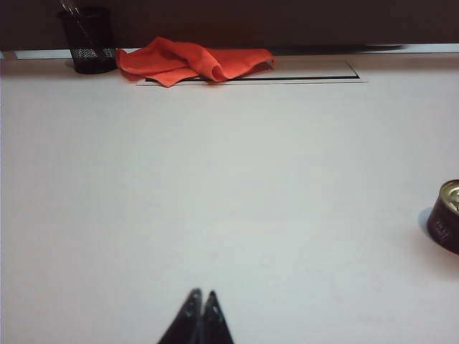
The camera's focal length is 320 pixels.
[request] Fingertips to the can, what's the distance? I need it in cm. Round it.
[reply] 24 cm.
